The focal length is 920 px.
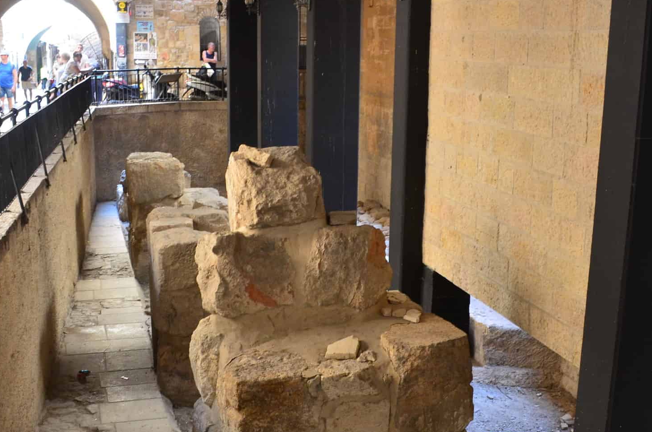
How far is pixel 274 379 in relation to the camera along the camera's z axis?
440 cm

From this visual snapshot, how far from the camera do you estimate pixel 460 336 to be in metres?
4.71

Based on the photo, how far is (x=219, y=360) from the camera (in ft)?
15.9

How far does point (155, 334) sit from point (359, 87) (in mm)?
3041

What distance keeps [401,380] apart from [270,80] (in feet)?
23.3

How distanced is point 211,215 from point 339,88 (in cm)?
175

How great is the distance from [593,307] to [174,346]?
15.5 feet

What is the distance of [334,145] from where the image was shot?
887 centimetres

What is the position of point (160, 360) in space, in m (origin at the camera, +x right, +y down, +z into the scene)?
(-1.43, 1.24, 7.85)

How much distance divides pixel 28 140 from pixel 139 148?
1086cm

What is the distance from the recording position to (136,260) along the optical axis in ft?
39.6

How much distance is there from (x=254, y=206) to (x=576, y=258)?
171 centimetres

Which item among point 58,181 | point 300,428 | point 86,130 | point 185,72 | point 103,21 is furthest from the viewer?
point 103,21

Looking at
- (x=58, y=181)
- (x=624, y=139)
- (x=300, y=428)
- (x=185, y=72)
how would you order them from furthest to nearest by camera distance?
(x=185, y=72) → (x=58, y=181) → (x=300, y=428) → (x=624, y=139)

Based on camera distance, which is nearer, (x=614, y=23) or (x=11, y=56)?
(x=614, y=23)

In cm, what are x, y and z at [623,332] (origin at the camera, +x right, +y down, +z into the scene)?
(119, 47, 366)

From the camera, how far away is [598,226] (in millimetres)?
3787

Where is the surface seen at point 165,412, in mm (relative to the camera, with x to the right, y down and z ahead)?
(-1333, 1627, 7531)

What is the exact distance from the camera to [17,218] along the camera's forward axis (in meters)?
6.57

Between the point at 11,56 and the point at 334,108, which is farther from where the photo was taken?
the point at 11,56

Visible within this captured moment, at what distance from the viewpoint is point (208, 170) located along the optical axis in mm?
19649

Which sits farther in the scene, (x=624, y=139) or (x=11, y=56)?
(x=11, y=56)

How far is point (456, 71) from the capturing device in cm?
575
